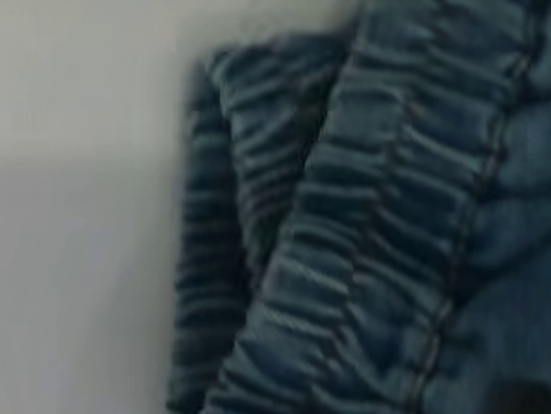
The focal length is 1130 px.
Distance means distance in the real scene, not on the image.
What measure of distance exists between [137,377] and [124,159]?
53mm

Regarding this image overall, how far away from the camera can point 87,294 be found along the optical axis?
275 millimetres

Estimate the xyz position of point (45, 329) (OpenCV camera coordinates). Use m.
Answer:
(-0.054, 0.029, 0.271)

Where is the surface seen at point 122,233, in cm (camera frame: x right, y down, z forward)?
(-3.7, 0.7, 27.9)

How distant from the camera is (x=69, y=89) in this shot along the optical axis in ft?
0.92

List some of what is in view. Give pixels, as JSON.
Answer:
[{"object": "waistband", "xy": [355, 257]}]

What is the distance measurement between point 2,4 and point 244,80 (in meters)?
0.06

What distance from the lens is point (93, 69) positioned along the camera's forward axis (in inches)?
11.14

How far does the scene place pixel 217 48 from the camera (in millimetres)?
287

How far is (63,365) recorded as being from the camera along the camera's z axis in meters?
0.27

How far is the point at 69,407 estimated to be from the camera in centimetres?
27.0

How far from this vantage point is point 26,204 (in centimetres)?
27.5

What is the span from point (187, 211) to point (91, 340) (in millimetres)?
38

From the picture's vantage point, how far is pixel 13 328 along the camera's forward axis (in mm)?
270

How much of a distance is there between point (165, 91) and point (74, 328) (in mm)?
62
